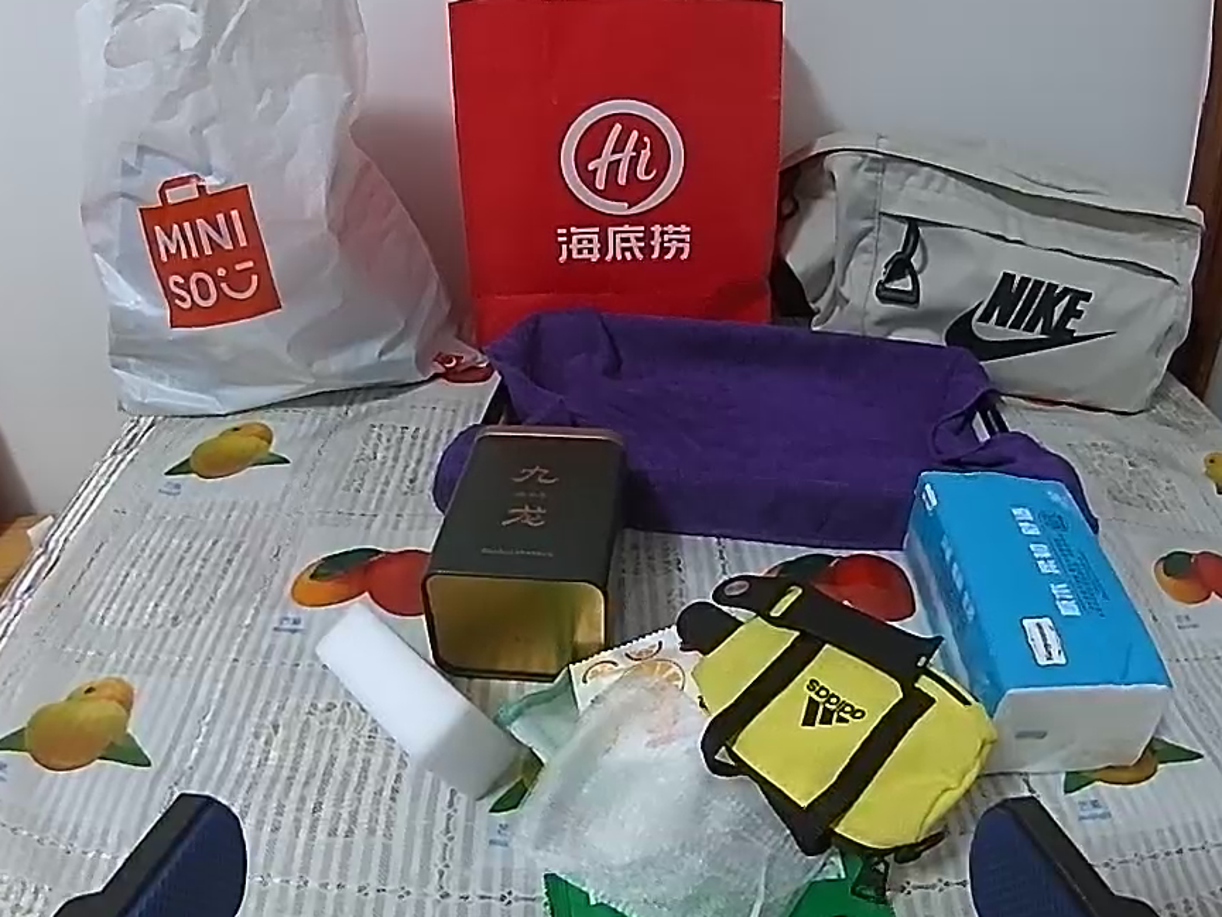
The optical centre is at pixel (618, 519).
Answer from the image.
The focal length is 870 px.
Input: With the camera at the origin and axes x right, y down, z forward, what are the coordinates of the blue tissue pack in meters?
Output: [0.186, 0.022, 0.345]
